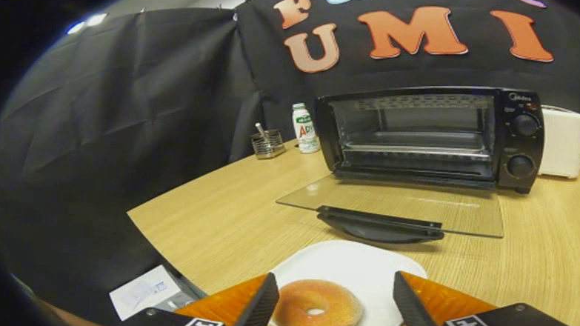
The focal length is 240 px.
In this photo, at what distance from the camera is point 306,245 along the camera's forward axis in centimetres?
29.7

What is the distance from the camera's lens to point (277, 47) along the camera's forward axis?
112.5cm

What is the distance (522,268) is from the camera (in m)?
0.128

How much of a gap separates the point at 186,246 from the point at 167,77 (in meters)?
0.987

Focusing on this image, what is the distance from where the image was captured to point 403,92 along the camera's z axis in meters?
0.324

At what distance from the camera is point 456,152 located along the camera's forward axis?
0.308 m

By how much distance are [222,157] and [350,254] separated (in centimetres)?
120.6

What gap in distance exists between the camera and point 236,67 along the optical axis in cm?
124.6

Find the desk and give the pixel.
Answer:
[567, 251]

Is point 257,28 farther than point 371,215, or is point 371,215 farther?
point 257,28

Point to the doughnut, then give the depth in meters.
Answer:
(318, 308), 0.154 meters

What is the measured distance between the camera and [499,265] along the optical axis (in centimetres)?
14.8

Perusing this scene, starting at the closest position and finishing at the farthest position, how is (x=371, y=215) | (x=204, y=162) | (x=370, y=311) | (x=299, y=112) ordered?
(x=370, y=311), (x=371, y=215), (x=299, y=112), (x=204, y=162)

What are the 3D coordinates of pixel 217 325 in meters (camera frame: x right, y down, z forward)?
(-0.034, 0.072, 0.073)

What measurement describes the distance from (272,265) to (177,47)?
123.3cm

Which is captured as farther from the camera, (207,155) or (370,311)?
(207,155)

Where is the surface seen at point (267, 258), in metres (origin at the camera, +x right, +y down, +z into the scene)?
(-0.034, 0.140, 0.292)

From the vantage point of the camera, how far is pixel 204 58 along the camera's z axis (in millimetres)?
1113

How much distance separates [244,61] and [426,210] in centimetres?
130.7
